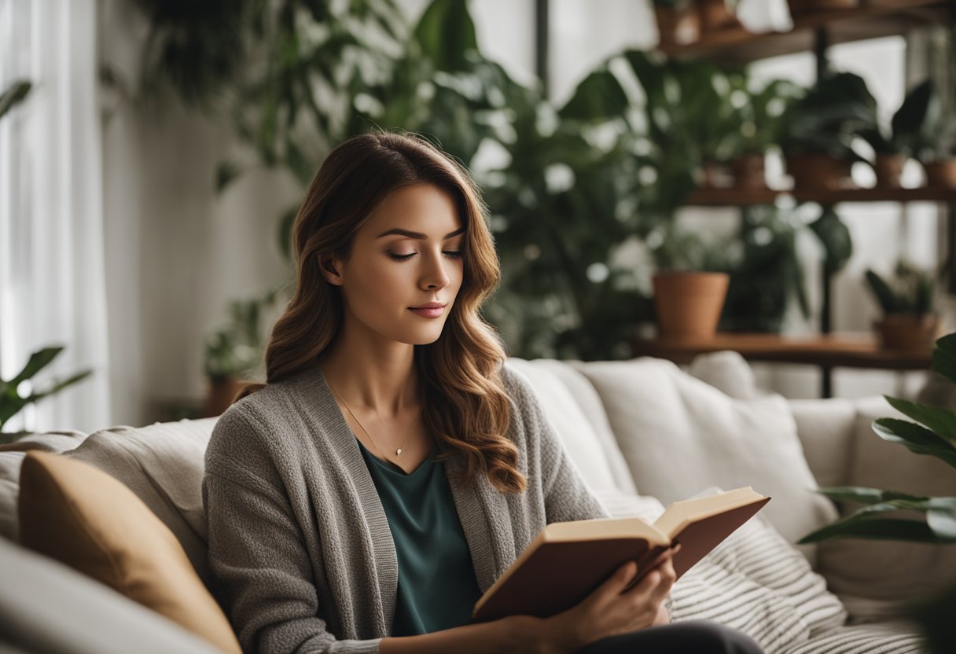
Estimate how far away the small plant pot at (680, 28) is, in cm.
353.5
